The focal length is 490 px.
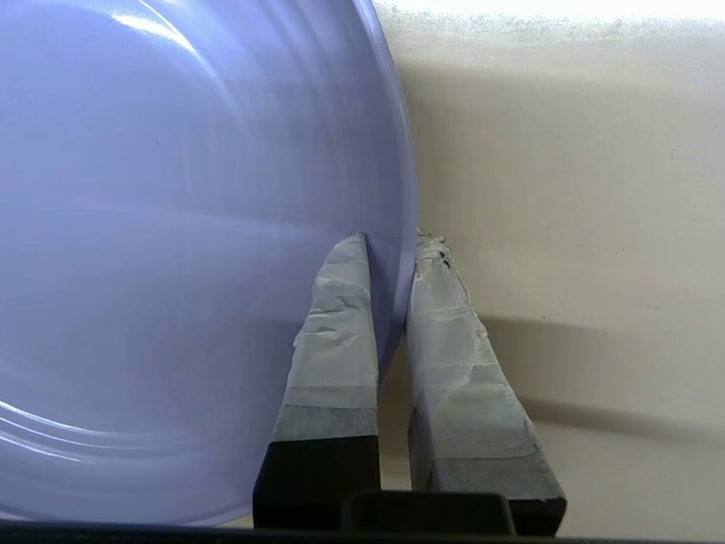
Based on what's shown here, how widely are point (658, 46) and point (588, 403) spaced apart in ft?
0.31

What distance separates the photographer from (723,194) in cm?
11.8

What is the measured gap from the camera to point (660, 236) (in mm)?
123

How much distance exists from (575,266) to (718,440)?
73 mm

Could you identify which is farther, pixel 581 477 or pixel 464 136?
pixel 581 477

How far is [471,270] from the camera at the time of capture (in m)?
0.13

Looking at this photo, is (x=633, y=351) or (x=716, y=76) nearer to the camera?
(x=716, y=76)

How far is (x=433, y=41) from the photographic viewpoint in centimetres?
11.5

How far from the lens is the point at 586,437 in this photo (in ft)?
0.49

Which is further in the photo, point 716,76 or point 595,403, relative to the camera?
point 595,403

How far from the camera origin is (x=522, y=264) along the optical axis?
130mm

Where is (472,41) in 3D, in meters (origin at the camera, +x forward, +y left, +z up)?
(0.114, -0.025, 0.054)

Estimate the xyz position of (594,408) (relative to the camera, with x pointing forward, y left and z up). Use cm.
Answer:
(14.4, -6.7, -4.0)

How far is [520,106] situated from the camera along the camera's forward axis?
11.7cm

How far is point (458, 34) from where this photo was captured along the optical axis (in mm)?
114

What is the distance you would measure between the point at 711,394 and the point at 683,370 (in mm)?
12

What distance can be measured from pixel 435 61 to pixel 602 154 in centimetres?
4.5
